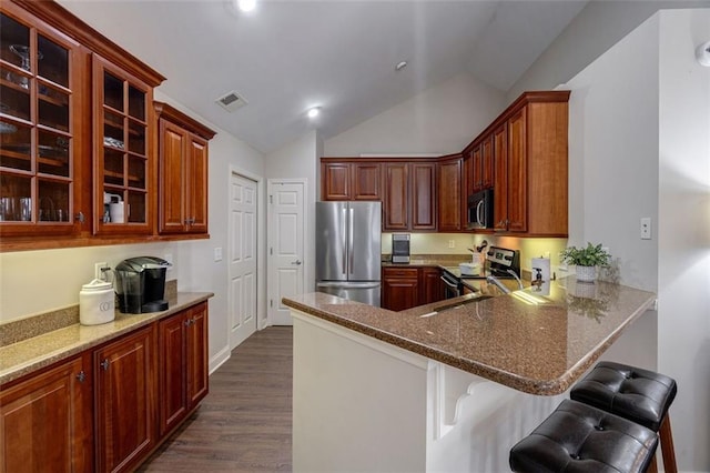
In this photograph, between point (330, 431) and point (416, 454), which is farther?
point (330, 431)

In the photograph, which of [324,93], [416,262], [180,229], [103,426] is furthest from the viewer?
[416,262]

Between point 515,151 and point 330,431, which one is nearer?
point 330,431

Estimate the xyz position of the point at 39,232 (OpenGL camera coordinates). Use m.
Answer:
(-1.29, 0.02, -1.30)

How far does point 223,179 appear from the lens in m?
3.44

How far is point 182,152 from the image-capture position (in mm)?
2389

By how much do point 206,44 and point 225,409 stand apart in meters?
2.73

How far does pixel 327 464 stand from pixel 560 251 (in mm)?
2412

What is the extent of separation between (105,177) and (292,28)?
169 centimetres

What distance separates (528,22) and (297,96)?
102 inches

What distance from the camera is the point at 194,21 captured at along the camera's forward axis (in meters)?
2.04

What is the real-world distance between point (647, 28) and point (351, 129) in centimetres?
379

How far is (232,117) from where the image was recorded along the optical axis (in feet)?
10.7

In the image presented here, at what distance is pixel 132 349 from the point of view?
174cm

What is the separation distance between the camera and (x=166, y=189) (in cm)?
223

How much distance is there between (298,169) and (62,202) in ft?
10.7

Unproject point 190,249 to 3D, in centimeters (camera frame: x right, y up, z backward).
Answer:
(-151, -12, -292)

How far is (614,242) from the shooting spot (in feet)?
6.70

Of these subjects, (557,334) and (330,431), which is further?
(330,431)

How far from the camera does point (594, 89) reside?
222 cm

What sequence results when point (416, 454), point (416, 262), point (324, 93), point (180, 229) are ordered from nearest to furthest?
point (416, 454)
point (180, 229)
point (324, 93)
point (416, 262)

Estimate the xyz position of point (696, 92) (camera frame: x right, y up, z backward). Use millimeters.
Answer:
(1851, 779, -1730)

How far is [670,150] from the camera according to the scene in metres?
1.73
